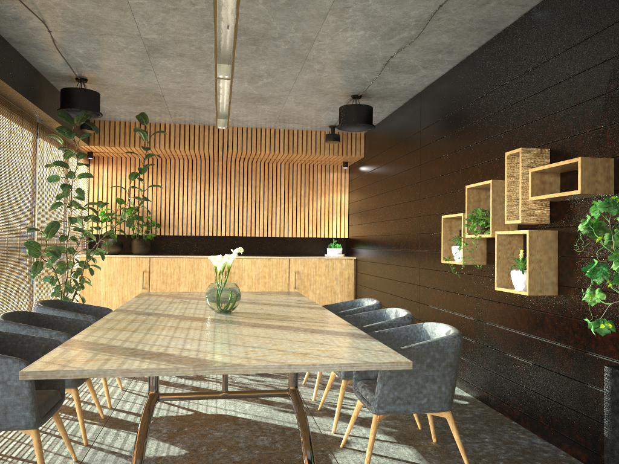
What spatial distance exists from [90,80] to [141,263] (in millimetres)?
3645

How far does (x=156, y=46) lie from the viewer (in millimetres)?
5437

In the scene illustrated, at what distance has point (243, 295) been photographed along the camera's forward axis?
5906 mm

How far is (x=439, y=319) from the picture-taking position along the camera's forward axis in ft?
20.3

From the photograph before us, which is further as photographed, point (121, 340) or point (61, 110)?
point (61, 110)

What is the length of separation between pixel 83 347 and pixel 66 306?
268 cm

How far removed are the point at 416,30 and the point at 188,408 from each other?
13.3 ft

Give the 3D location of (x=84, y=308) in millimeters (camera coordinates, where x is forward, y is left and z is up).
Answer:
(5370, 2256, -766)

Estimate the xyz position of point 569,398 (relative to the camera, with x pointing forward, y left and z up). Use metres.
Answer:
(3.90, -1.89, -1.21)

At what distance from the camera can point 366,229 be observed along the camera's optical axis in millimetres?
9339

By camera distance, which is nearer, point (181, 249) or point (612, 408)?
point (612, 408)

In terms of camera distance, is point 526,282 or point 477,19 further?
point 477,19

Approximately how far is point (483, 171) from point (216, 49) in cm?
283

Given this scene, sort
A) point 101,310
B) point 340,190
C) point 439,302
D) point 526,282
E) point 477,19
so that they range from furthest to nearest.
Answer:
point 340,190 > point 439,302 > point 101,310 > point 477,19 > point 526,282

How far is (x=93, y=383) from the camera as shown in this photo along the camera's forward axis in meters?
5.66

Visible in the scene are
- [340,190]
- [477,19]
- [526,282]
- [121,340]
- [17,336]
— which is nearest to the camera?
[121,340]

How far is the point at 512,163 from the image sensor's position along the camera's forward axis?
435cm

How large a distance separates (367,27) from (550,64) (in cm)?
163

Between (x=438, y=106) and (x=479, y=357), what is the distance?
2923 mm

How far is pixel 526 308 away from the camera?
446 centimetres

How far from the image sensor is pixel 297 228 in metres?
10.4

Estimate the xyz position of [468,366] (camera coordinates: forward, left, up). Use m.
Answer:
(5.47, -1.62, -1.37)

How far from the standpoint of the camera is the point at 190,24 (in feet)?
16.0
